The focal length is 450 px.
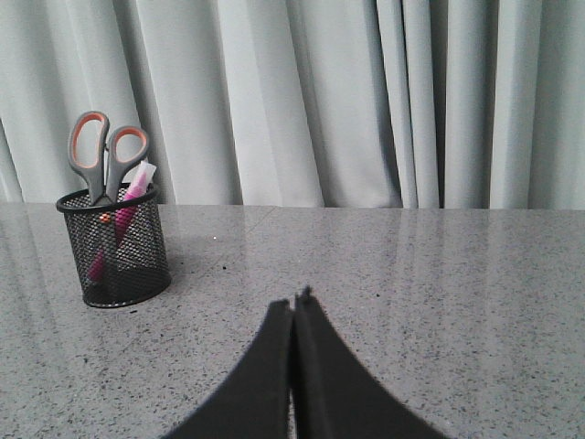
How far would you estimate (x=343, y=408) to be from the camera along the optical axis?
0.067m

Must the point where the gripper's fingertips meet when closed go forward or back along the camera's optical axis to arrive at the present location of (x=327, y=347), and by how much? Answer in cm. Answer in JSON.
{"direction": "back", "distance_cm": 3.1}

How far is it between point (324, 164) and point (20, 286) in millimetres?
424

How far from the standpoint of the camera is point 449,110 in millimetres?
607

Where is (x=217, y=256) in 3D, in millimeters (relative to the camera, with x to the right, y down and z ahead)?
(-90, 53, 510)

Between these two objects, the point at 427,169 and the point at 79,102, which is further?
the point at 79,102

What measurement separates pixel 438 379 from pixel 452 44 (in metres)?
0.444

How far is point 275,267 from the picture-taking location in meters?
0.469

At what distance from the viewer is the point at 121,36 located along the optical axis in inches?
27.58

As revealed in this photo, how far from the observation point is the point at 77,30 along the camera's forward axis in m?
0.670

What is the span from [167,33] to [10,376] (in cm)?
50.3

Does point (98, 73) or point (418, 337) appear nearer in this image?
point (418, 337)

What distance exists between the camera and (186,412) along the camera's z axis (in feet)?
0.902

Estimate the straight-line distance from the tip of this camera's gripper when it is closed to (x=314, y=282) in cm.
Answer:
31.7

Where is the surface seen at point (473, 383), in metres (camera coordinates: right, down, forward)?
(0.110, 0.108, 0.280)

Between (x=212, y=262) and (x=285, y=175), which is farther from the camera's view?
(x=285, y=175)

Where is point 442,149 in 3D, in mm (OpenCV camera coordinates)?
(208, -86, 636)

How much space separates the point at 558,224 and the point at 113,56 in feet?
2.157

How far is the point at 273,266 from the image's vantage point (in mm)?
472

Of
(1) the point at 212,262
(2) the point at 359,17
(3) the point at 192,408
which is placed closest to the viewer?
(3) the point at 192,408

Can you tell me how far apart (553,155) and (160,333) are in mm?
537

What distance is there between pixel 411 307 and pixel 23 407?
28.6 centimetres

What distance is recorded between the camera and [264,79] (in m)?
0.632

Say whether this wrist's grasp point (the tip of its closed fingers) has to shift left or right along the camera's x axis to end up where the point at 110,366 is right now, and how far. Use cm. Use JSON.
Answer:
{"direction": "left", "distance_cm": 13.5}

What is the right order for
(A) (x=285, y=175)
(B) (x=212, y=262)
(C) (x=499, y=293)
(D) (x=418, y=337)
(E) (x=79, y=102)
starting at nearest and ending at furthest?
(D) (x=418, y=337)
(C) (x=499, y=293)
(B) (x=212, y=262)
(A) (x=285, y=175)
(E) (x=79, y=102)

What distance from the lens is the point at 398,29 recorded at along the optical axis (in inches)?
22.67

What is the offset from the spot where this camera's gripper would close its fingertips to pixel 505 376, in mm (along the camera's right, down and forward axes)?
(131, 73, 167)
